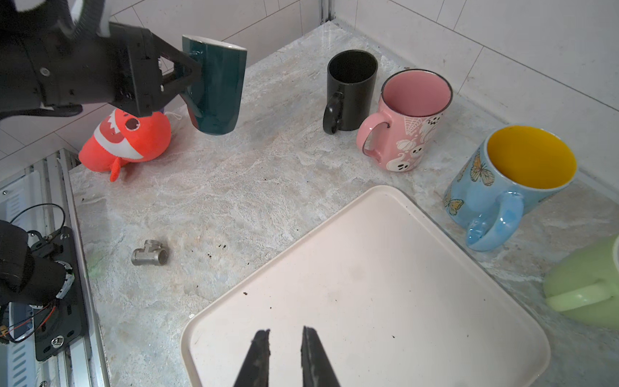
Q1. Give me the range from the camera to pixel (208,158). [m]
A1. 0.47 metres.

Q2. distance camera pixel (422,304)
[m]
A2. 0.33 metres.

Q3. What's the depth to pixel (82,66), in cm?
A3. 18 centimetres.

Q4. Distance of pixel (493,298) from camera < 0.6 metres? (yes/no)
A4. Yes.

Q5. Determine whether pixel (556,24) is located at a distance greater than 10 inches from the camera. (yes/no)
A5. Yes.

